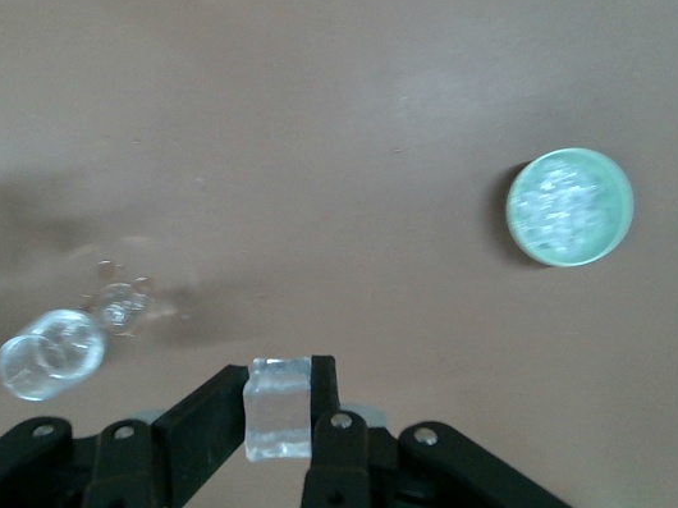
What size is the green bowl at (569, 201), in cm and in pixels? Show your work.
Physical span ≈ 14.2 cm
Opposite edges: (507, 207), (632, 207)
Apparent span = 632 - 507 = 125 px
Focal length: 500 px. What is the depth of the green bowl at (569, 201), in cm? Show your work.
Depth = focal length * physical span / apparent span = 500 * 14.2 / 125 = 56.8 cm
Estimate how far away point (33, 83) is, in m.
0.637
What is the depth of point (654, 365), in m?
0.620
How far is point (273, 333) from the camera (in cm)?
64.3
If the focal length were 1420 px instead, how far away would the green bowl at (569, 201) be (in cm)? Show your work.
Depth = focal length * physical span / apparent span = 1420 * 14.2 / 125 = 161.3 cm
